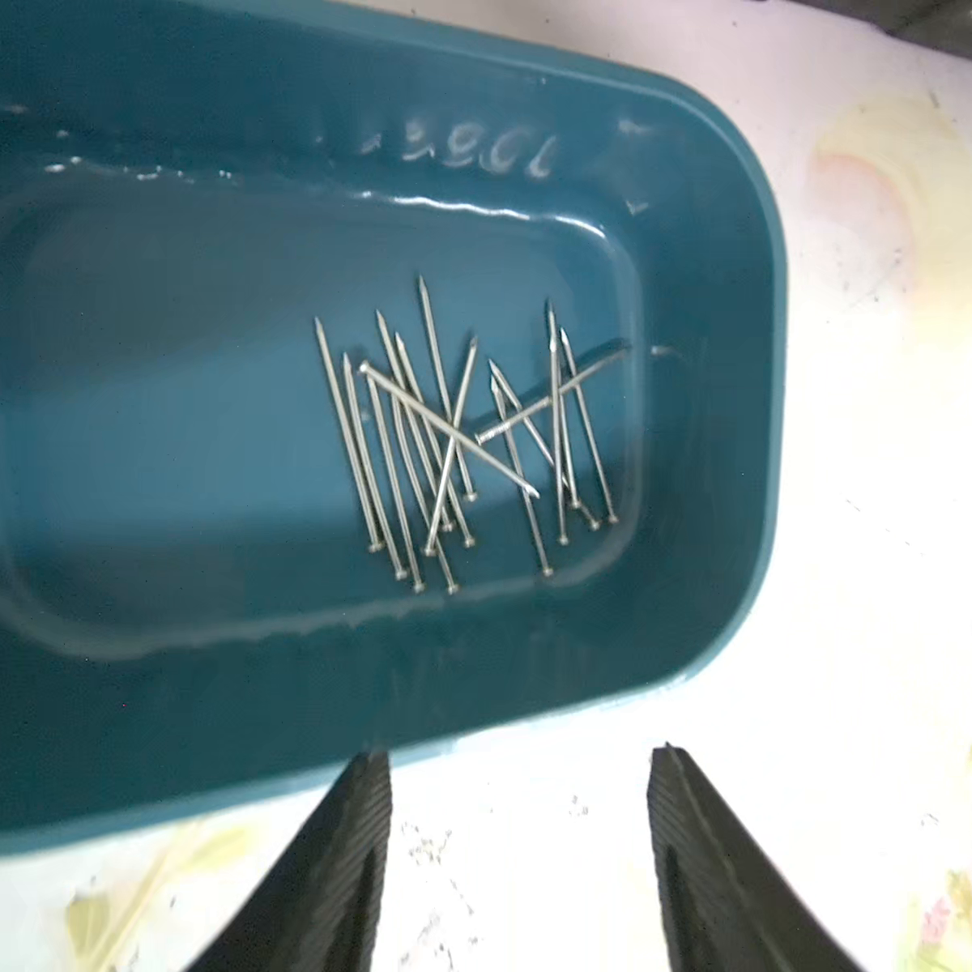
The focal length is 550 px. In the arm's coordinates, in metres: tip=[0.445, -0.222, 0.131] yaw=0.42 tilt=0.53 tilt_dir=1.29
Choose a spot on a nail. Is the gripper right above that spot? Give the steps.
Nail: pixel (376, 544)
Spot straight below the gripper: (414, 602)
Offset right in the image ≈ -0.013 m
Offset up in the image ≈ 0.021 m
Image right, in the arm's axes = (cos(yaw), sin(yaw)) = (cos(0.42), sin(0.42)) = (0.913, 0.408)
Image up, in the arm's axes = (-sin(yaw), cos(yaw)) = (-0.408, 0.913)
Move = offset right × image right + offset up × image up = -0.013 × (0.913, 0.408) + 0.021 × (-0.408, 0.913) = (-0.020, 0.014) m
Target = tip + move = (0.445, -0.222) + (-0.020, 0.014) = (0.425, -0.208) m
Distance to move = √((-0.020)² + 0.014²) = 0.024 m
Lined up (within 0.02 m)? 0.024 ≥ 0.02, so no
